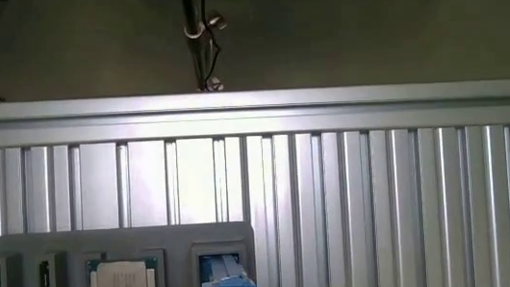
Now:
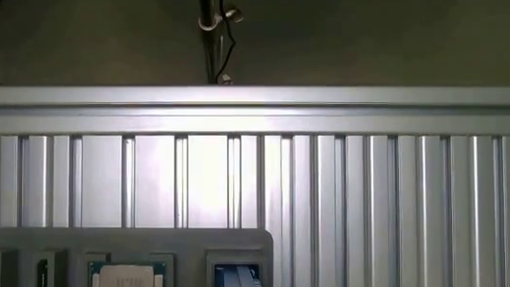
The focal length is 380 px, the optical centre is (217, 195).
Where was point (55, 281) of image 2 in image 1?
[59, 279]
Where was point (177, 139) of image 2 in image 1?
[166, 143]
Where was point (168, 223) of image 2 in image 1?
[162, 221]
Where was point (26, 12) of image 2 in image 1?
[19, 24]
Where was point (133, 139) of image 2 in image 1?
[126, 145]
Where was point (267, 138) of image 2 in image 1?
[248, 138]
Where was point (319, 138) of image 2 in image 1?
[297, 136]
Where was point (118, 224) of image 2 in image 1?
[116, 225]
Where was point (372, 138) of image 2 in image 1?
[345, 134]
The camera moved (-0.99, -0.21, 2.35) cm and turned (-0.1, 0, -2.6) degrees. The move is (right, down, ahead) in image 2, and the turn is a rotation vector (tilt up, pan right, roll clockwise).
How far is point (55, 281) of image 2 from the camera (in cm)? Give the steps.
Same point in image 1: (59, 279)
Lens distortion: small
Corrected for the turn = (59, 279) rotated by (0.1, 0, 2.6) degrees = (55, 271)
Parallax in y = 271 - 281 = -10 px
Pixels from centre = 271 - 195 = 76 px
Depth = (focal length × move down - pixels from centre × move ahead) / parallax = (380 × (-0.21) - 76 × 2.35) / (-10) = (-79.8 - 178.6) / (-10) = -258.4 / (-10) = 25.8 cm
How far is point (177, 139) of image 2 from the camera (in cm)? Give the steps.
Same point in image 1: (166, 143)
Lens distortion: small
Corrected for the turn = (166, 143) rotated by (0.1, 0, 2.6) degrees = (168, 140)
Parallax in x = 168 - 177 = -9 px, too small to triangulate
Depth ≈ 28.6 cm
